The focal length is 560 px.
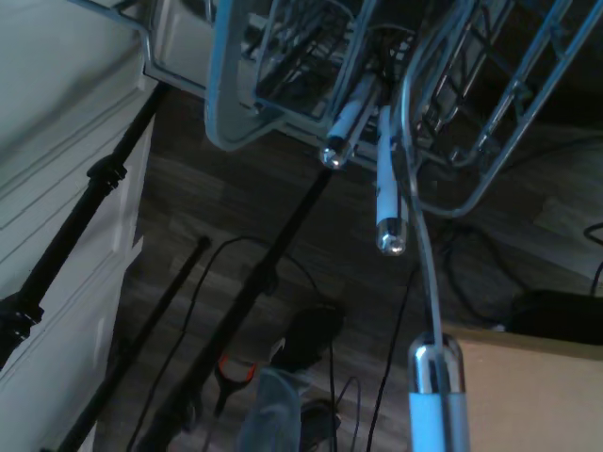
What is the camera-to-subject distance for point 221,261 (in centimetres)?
124.2

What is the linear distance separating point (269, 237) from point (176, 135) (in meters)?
0.28

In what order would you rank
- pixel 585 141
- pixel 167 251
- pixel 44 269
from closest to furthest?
pixel 44 269 < pixel 585 141 < pixel 167 251

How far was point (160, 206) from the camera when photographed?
1.19m

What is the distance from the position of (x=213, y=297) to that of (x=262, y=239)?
0.762 ft

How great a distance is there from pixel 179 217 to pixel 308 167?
322mm

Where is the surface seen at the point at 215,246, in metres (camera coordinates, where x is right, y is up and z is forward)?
(-0.203, -0.037, 1.216)

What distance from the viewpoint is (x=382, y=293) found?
118.6 centimetres

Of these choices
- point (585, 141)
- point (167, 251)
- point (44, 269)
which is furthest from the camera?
point (167, 251)

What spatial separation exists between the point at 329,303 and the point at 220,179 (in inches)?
14.25

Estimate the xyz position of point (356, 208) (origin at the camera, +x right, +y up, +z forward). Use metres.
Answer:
(0.090, 0.040, 1.078)

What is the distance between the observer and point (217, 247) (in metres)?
1.22

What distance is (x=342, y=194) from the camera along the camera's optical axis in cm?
106.5

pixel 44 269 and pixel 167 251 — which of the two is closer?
pixel 44 269

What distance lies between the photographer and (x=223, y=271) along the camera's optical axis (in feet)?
4.13

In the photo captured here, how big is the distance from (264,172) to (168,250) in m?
0.33

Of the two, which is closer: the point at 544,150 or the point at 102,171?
the point at 102,171

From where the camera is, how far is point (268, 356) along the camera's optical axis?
1.36 meters

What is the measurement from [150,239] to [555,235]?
82.2 centimetres

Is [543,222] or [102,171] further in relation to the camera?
[543,222]

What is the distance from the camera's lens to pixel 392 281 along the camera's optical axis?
3.809 ft

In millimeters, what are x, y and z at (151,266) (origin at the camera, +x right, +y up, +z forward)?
(-364, -87, 1303)

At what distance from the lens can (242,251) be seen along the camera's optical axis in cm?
121.0
